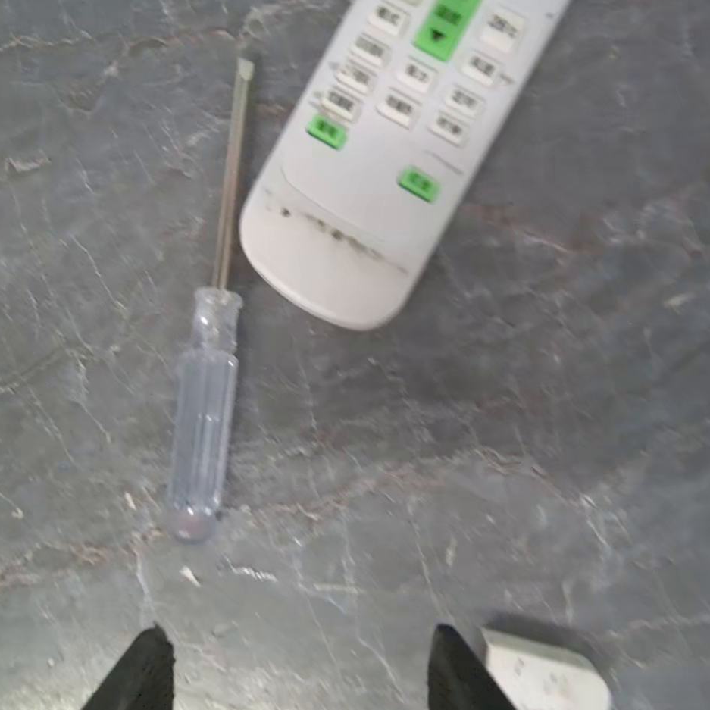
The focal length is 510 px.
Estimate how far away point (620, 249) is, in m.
0.158
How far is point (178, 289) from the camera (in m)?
0.173
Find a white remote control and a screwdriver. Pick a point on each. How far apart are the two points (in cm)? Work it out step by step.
White remote control: pixel (456, 10), depth ~ 14.7 cm
Screwdriver: pixel (208, 361), depth ~ 16.3 cm
Gap in the image plane ~ 12.0 cm
Depth gap = 16.3 - 14.7 = 1.6 cm
Straight-line distance = sqrt(gap in the image plane**2 + depth gap**2) = sqrt(12.0**2 + 1.6**2) = 12.1 cm
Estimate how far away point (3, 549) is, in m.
0.178
